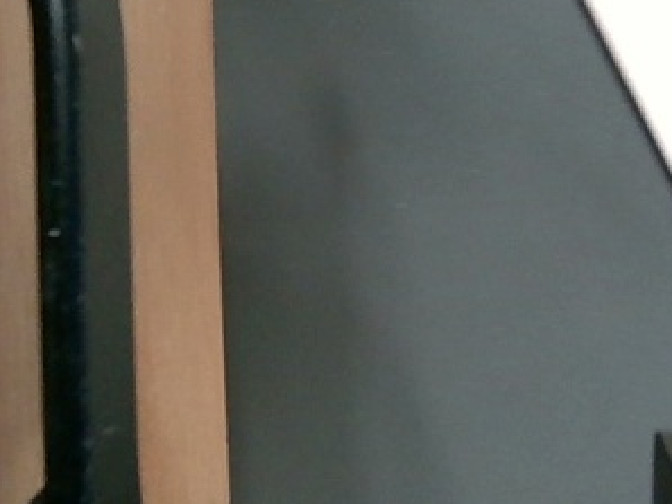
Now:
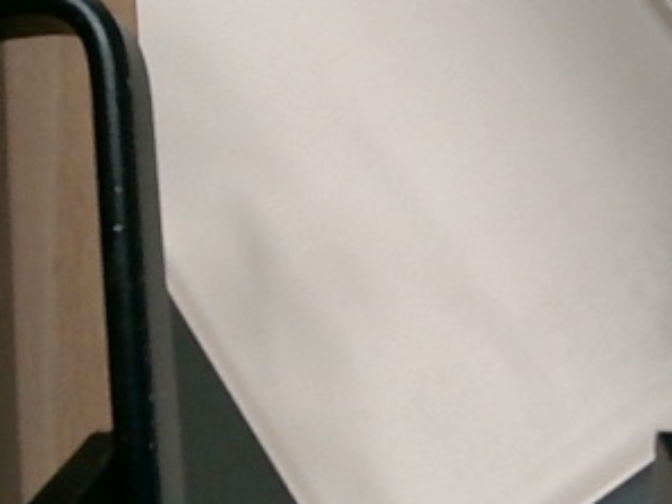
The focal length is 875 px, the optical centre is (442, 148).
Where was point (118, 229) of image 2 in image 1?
moved
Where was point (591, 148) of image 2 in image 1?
out of view
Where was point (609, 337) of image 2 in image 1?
out of view
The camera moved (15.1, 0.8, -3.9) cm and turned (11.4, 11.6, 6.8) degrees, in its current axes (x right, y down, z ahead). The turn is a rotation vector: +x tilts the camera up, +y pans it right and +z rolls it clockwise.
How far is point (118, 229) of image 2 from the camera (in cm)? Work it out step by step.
Match in image 1: it moved, so can't triangulate
Estimated depth: about 14.0 cm
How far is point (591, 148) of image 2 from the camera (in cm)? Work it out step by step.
Match in image 1: out of view, so can't triangulate
Estimated depth: about 40.7 cm
